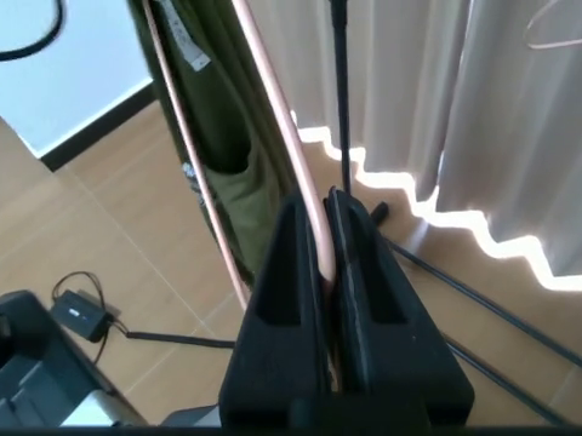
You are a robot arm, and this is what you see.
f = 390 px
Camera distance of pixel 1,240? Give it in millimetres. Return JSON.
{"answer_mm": 1493}
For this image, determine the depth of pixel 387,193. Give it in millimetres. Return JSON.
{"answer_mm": 1257}
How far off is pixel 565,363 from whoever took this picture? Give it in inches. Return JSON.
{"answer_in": 36.1}
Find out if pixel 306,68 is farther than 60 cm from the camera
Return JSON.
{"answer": true}
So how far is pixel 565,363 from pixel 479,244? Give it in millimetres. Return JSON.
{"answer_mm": 352}
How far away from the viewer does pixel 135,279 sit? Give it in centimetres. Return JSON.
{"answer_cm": 128.6}
